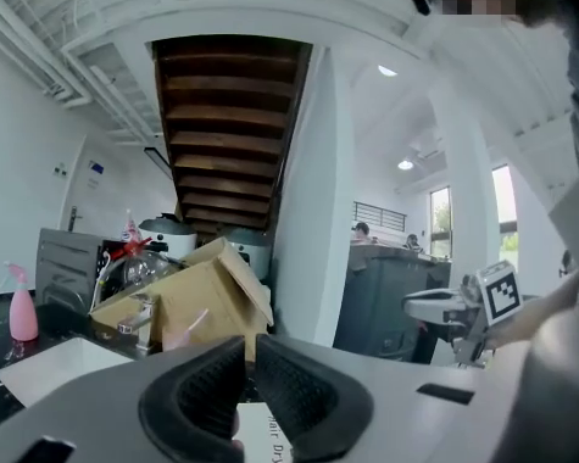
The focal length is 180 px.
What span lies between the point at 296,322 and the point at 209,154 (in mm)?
1882

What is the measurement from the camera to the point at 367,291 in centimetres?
90.5

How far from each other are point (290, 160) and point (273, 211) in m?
0.751

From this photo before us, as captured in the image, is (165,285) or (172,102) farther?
(172,102)

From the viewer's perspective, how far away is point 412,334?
89.4 centimetres

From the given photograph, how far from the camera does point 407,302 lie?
290 mm

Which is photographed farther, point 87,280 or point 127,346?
point 87,280

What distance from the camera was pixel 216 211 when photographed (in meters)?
2.462

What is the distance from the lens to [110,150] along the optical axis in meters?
1.862

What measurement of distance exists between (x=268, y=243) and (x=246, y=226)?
3.272ft

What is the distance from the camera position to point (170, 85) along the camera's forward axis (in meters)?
1.200

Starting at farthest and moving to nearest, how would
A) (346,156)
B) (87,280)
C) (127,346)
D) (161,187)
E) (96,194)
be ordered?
(161,187)
(96,194)
(346,156)
(87,280)
(127,346)

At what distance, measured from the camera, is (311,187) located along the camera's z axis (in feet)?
4.098

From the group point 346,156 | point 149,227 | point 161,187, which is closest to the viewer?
point 346,156

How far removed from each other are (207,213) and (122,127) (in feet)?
6.067

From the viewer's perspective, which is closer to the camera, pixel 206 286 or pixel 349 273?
pixel 206 286

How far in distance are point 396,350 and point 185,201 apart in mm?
2606

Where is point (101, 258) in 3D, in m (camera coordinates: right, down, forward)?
(-0.788, 0.104, 0.523)

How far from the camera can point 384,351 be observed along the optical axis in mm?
807

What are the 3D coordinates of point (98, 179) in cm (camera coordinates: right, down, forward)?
(-267.9, -84.3, 173.0)

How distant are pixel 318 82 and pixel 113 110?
7.676 feet

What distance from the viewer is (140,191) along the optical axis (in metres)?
2.756

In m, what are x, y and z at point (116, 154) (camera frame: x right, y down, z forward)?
(-2.644, -1.331, 2.012)
